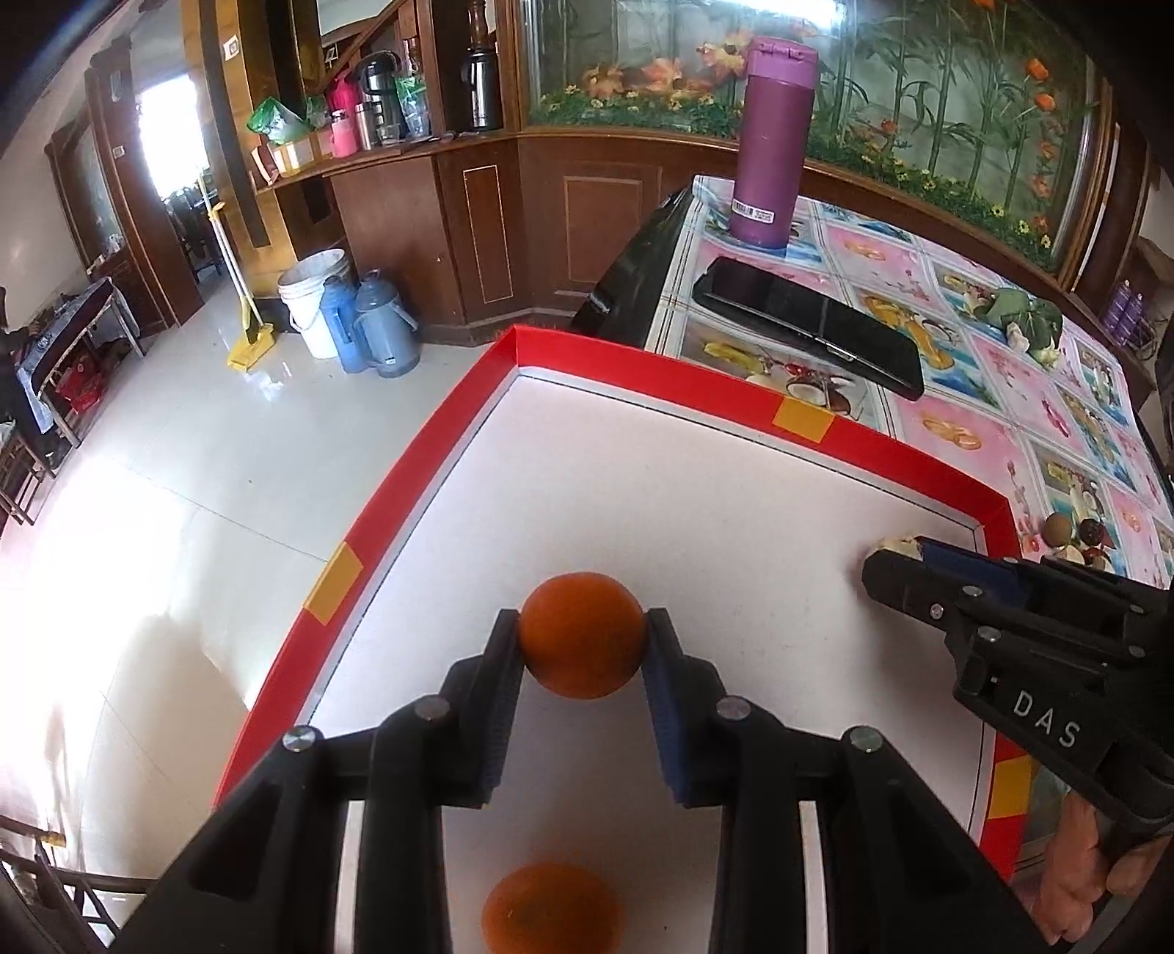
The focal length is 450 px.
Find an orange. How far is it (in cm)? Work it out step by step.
Position in the image: (580, 627)
Edge pixels: (519, 635), (644, 635)
Apparent span = 644 - 519 = 125 px
True span ≈ 3.1 cm
Depth = focal length × true span / apparent span = 450 × 3.1 / 125 = 11.2 cm
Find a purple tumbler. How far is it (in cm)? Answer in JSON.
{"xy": [756, 203], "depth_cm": 32.5}
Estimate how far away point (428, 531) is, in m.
0.161
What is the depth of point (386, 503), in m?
0.142
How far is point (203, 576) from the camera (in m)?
1.001
